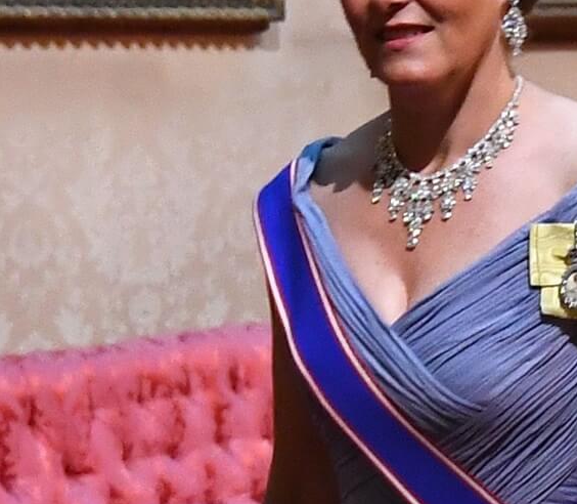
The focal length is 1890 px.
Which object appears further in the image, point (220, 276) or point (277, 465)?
point (220, 276)

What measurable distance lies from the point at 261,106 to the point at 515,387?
4.14 m

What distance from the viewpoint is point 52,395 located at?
193 inches

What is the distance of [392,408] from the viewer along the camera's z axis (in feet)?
5.33

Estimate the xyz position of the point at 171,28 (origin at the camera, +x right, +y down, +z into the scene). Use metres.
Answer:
(-0.34, -0.64, 5.44)

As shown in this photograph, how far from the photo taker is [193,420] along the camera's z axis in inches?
203

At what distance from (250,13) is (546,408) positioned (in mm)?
4038

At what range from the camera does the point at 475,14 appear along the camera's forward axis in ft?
5.46

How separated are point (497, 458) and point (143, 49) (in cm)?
390

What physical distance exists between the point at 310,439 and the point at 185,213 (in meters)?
3.74

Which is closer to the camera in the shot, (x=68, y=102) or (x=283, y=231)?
(x=283, y=231)

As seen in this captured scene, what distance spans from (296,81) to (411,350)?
4.19m

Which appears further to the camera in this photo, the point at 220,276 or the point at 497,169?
the point at 220,276

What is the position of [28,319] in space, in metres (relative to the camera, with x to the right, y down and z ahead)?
(-0.71, 0.18, 5.25)

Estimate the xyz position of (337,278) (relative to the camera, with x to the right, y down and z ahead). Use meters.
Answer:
(0.04, 0.02, 1.71)

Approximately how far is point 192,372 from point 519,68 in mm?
1729

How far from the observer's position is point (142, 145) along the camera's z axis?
5427 mm

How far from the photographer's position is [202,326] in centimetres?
564

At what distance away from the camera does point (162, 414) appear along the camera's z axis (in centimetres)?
510

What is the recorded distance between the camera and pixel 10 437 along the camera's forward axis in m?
4.80

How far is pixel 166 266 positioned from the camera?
217 inches
